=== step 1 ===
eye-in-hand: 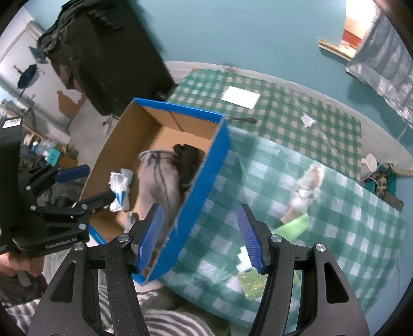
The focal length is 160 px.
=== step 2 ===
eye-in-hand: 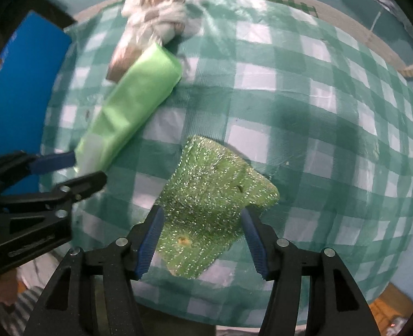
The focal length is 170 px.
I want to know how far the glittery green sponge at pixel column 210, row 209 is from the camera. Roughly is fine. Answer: The camera is separated from the glittery green sponge at pixel column 210, row 209 by 12 centimetres.
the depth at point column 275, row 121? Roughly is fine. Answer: The distance between the lens and point column 275, row 121 is 12 centimetres.
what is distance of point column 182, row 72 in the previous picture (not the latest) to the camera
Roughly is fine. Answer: Relative to the camera, point column 182, row 72 in the previous picture (not the latest) sits at a depth of 105 centimetres.
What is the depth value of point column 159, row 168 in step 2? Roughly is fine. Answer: From the lens, point column 159, row 168 in step 2 is about 13 centimetres away.
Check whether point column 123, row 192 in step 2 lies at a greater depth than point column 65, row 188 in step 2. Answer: yep
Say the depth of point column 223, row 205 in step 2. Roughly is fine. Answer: The camera is separated from point column 223, row 205 in step 2 by 12 centimetres.
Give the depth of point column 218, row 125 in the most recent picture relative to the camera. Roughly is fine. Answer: The range from the camera to point column 218, row 125 in the most recent picture is 12 centimetres.
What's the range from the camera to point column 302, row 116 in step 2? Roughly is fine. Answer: Measured from the camera, point column 302, row 116 in step 2 is 11 centimetres away.
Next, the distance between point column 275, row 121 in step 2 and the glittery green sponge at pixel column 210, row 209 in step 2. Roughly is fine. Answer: The glittery green sponge at pixel column 210, row 209 in step 2 lies at a distance from point column 275, row 121 in step 2 of about 8 centimetres.
